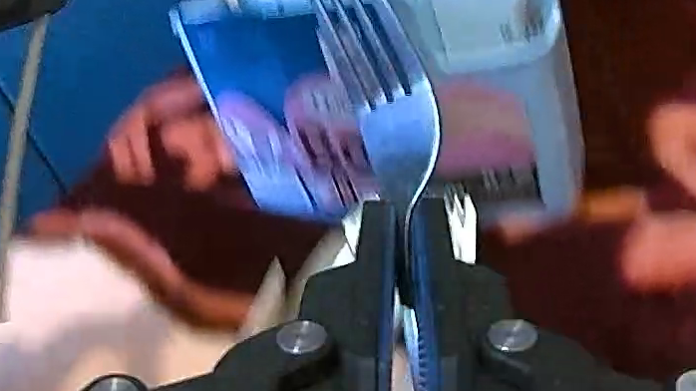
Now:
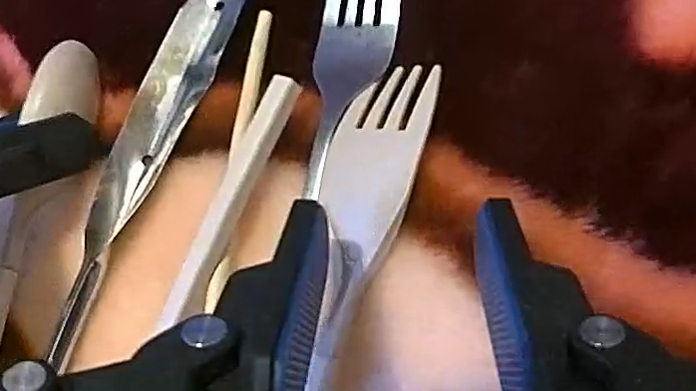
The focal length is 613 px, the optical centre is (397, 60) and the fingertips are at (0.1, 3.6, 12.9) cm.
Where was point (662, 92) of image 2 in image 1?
[637, 305]
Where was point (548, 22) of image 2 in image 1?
[567, 268]
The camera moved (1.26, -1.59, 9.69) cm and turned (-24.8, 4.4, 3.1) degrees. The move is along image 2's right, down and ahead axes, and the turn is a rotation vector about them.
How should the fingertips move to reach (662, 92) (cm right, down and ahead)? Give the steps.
In image 1: (637, 305)
Lens distortion: too large to triangulate
Depth by eye ≈ 14.0 cm
Right of the camera ≈ 6.5 cm
Down from the camera ≈ 0.8 cm
Offset = (right, down, depth) - fingertips = (6.5, 0.8, 14.0) - (0.1, 3.6, 12.9) = (6.4, -2.8, 1.1) cm
Would closing now pinch that exact spot? no
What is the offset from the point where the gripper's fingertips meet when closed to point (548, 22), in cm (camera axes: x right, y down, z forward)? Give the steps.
In image 1: (567, 268)
Lens distortion: too large to triangulate
Depth by eye ≈ 16.0 cm
Right of the camera ≈ 4.1 cm
Down from the camera ≈ -1.0 cm
Offset = (right, down, depth) - fingertips = (4.1, -1.0, 16.0) - (0.1, 3.6, 12.9) = (4.0, -4.6, 3.1) cm
Would closing now pinch that exact spot? no
